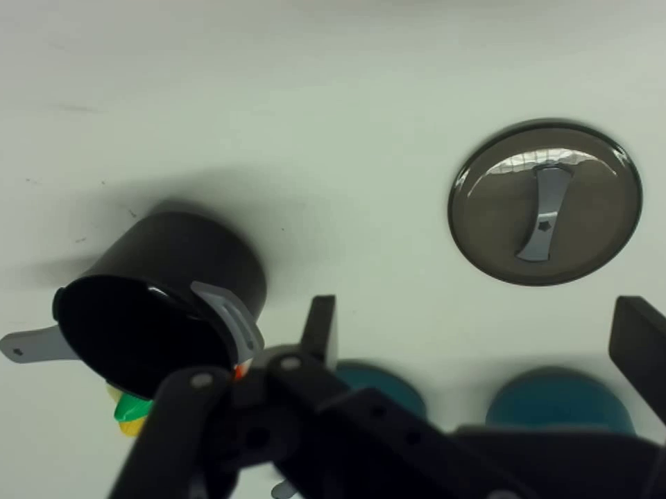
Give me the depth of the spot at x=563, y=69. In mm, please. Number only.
263
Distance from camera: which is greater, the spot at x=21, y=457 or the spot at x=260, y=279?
spot at x=21, y=457
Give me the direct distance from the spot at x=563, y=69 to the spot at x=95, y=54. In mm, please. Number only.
271
